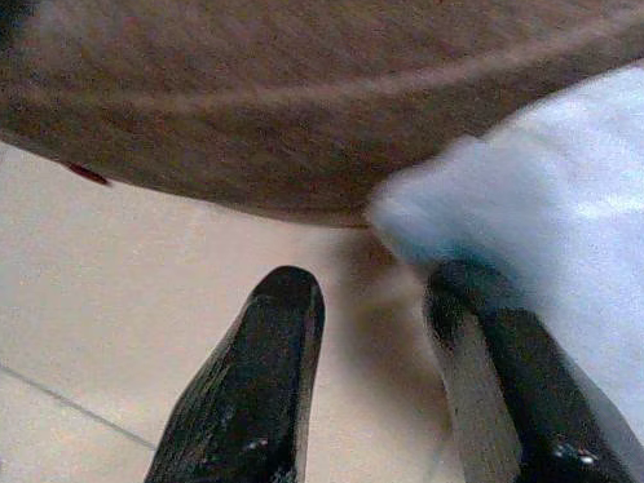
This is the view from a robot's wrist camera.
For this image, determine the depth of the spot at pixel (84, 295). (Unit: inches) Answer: Close to 22.1 inches.
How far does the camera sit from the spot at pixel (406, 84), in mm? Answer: Looks like 134 millimetres.
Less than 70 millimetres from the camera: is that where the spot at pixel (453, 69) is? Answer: no
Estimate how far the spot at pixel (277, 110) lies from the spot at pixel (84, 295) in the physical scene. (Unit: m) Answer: 0.486 metres or so.
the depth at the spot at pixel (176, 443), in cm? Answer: The spot at pixel (176, 443) sits about 6.2 centimetres away.
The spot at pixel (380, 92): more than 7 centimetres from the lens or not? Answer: yes
